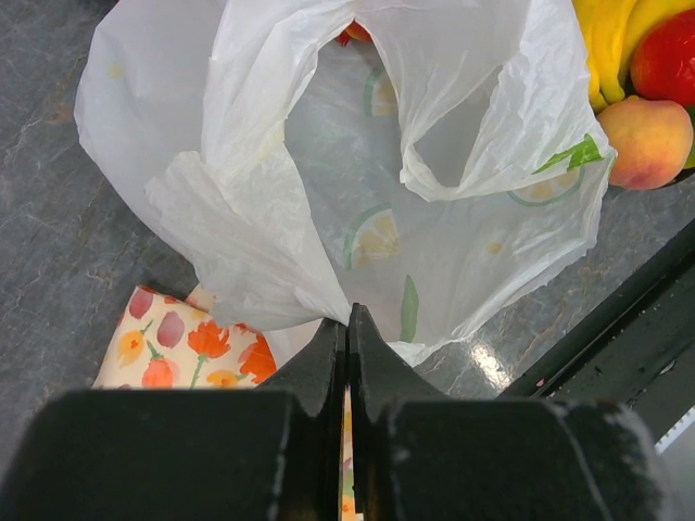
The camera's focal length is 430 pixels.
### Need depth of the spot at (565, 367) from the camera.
43.0 cm.

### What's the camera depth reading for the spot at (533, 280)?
28.4 cm.

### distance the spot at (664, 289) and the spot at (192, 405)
53.8 cm.

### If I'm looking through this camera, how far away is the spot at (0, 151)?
34.1 cm.

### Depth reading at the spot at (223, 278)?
15.6 cm.

